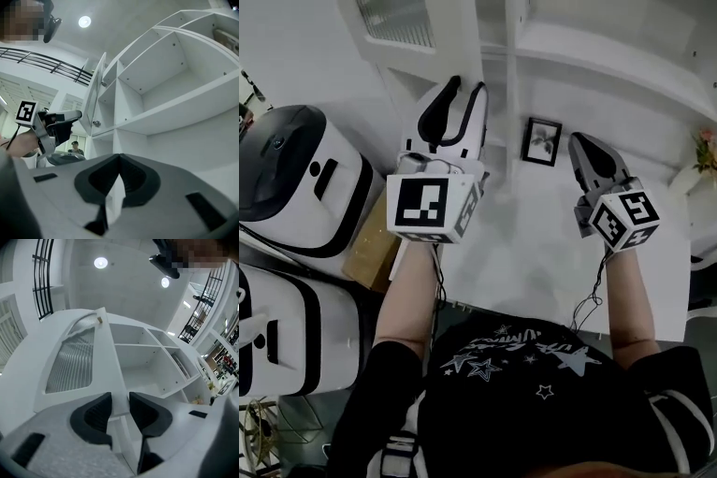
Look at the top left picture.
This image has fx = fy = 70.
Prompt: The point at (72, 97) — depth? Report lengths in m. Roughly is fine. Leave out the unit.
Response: 1.62

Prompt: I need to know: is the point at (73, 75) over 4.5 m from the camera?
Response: No

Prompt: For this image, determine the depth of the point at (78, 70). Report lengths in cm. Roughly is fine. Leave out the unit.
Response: 207

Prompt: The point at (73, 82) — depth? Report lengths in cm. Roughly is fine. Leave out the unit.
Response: 161

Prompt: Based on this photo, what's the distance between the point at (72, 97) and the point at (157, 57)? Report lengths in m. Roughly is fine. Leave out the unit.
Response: 2.01

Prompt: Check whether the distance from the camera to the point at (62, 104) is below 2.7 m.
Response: Yes

